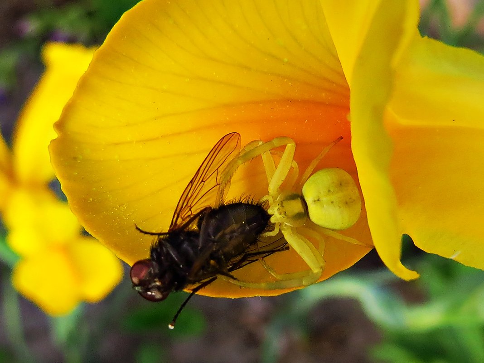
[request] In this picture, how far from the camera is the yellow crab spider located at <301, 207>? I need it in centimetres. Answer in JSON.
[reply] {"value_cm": 4.9}
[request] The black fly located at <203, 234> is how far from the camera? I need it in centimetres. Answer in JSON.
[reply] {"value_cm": 5.1}
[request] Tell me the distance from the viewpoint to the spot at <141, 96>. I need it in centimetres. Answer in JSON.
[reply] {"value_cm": 4.7}
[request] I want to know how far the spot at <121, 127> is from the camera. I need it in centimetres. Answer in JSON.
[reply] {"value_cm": 4.7}
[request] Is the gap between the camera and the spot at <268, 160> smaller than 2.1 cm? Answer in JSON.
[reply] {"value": false}
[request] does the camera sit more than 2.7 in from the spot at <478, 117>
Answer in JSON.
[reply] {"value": false}
